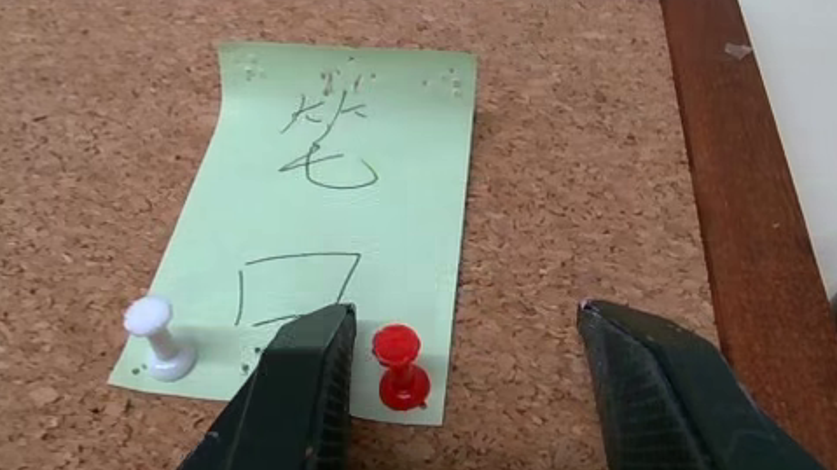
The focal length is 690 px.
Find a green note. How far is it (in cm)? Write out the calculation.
Position in the image: (327, 198)
Edges: (183, 208), (459, 241)
Size in the image = √((459 − 183)² + (241 − 208)²) = 278 px
Actual size ≈ 5.0 cm
Distance = focal length × actual size ÷ size in the image = 690 × 5.0 ÷ 278 = 12.4 cm
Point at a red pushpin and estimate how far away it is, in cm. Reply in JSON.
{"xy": [404, 385], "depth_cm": 10.1}
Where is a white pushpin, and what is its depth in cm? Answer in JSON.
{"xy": [149, 315], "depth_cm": 9.5}
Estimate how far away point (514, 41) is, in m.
0.160
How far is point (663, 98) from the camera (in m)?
0.147
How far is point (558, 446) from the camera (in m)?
0.097
